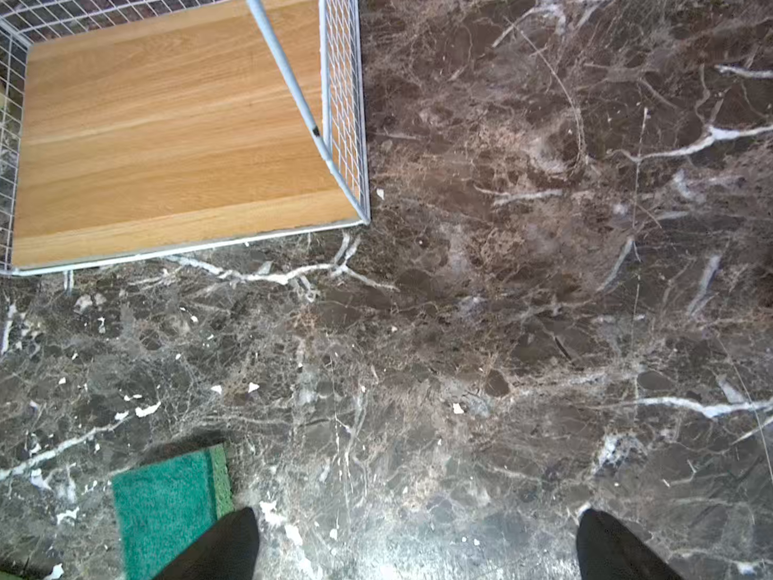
Suppose you drive the end effector forward by 5 centimeters. Would you still come up short of the green sponge near (173, 496)?
Answer: yes
Must the end effector translate rightward to align with the green sponge near (173, 496)?
Answer: no
